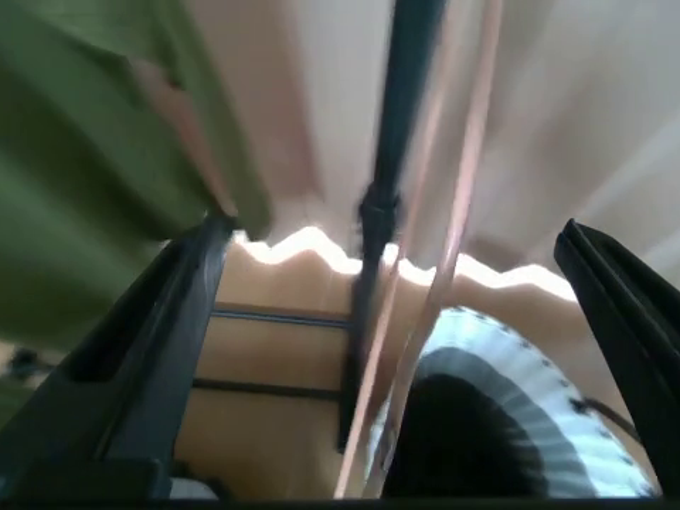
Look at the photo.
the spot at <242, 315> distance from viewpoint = 103.2 cm
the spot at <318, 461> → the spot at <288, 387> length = 16.3 cm
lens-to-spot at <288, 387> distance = 100.0 cm
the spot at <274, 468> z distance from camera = 95.6 cm
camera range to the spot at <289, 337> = 102.4 cm
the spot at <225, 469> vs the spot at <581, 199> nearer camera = the spot at <581, 199>
